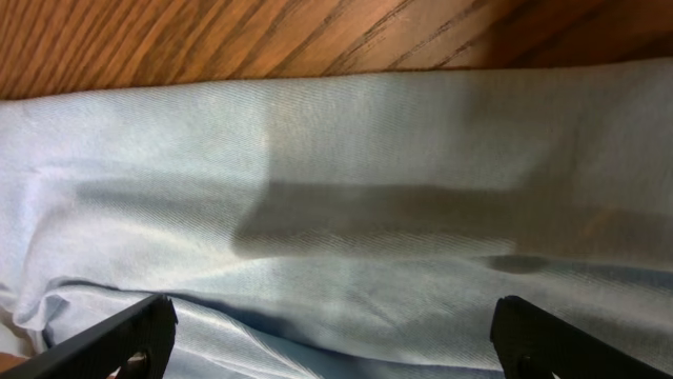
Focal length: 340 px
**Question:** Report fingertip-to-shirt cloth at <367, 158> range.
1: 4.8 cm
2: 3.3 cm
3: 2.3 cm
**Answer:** 1

